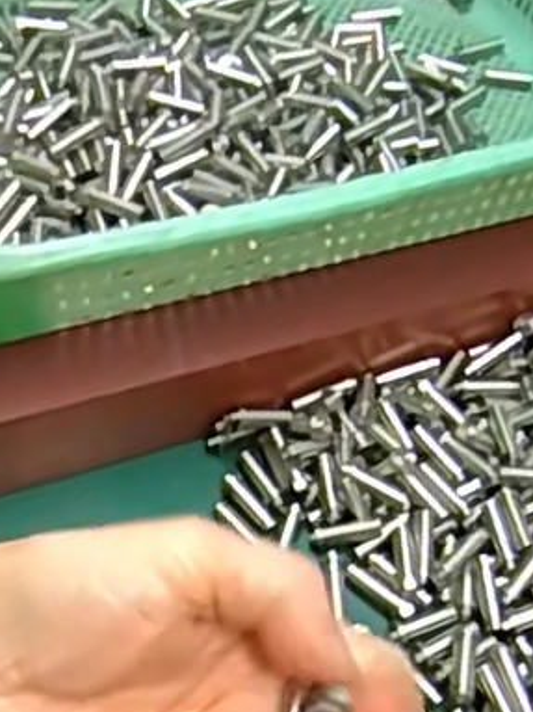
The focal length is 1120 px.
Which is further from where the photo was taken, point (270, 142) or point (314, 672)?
point (270, 142)

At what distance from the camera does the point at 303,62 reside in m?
0.424

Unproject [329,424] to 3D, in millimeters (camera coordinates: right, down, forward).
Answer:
(19, 21, 336)

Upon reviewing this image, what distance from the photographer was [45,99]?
1.326 feet

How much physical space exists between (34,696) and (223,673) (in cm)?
4.4

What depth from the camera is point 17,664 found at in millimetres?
239

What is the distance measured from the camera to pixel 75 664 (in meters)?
0.240

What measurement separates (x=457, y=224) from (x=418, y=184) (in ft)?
0.165

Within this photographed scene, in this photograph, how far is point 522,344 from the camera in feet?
1.173

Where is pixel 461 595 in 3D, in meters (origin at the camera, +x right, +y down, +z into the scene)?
(0.055, 0.067, 0.314)

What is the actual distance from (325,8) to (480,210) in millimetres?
174

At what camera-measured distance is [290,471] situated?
1.081ft

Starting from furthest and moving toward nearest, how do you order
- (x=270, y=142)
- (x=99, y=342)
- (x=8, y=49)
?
(x=8, y=49) > (x=270, y=142) > (x=99, y=342)

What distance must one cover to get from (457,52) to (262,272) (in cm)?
18.2

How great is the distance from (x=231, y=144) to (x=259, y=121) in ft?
0.054

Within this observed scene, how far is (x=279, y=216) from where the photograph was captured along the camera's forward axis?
0.294 metres

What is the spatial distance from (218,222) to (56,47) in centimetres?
17.2

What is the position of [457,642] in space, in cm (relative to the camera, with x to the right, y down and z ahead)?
(5.2, 7.7, 30.2)

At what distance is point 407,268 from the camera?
0.347 meters

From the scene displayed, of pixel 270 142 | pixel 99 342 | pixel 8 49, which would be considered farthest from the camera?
pixel 8 49

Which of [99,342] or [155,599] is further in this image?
[99,342]

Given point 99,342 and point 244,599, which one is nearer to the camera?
point 244,599

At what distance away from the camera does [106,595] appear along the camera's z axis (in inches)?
9.32
